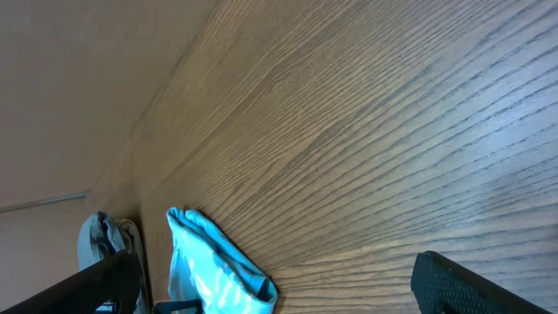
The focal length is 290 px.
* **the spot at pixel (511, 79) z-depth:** 199 millimetres.
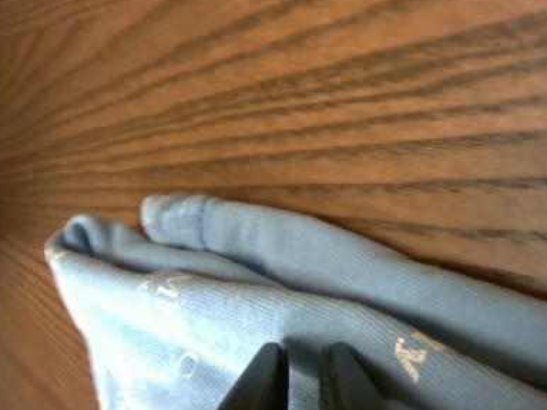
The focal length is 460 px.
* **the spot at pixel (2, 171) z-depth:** 307 millimetres.
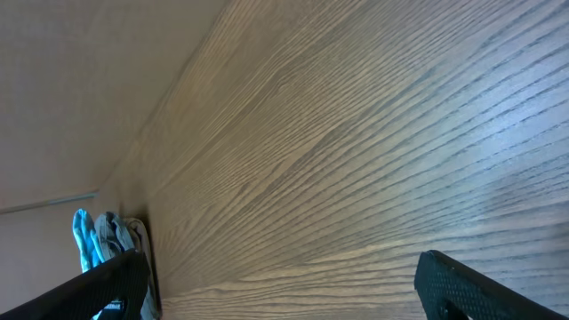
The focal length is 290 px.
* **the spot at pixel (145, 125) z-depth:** 648 millimetres.
